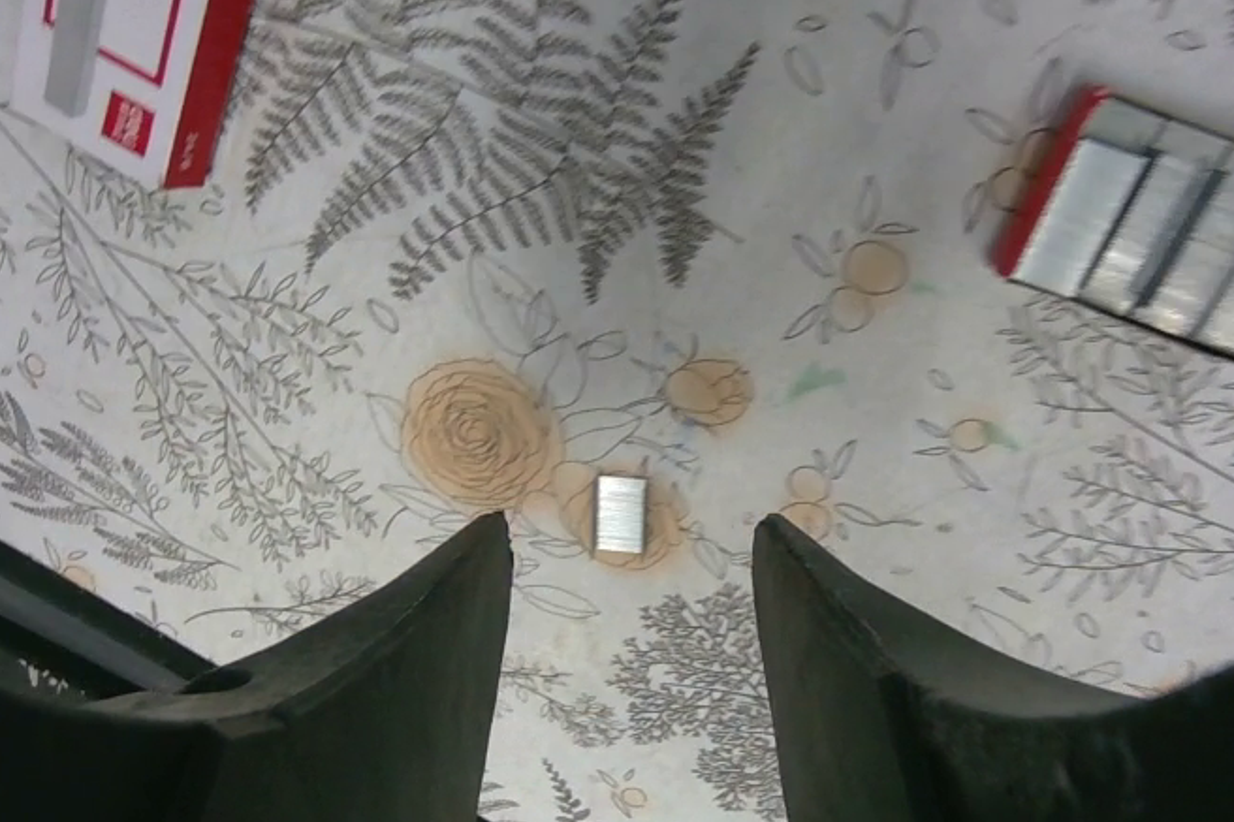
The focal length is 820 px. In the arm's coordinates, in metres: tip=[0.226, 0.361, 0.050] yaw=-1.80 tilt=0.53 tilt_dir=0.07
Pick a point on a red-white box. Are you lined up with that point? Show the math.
Red-white box: at (153, 55)
Spot straight below the gripper: (664, 441)
Gap right in the image ≈ -0.100 m
Gap up in the image ≈ 0.084 m
Image right, in the arm's axes = (cos(yaw), sin(yaw)) = (cos(-1.80), sin(-1.80)) = (-0.227, -0.974)
Image up, in the arm's axes = (-sin(yaw), cos(yaw)) = (0.974, -0.227)
Move = gap right · image right + gap up · image up = -0.100 · (-0.227, -0.974) + 0.084 · (0.974, -0.227) = (0.105, 0.078) m
Goal = tip + move = (0.226, 0.361) + (0.105, 0.078) = (0.331, 0.439) m
Distance to move = √(0.105² + 0.078²) = 0.131 m
Lined up (within 0.02 m)? 0.131 ≥ 0.02, so no
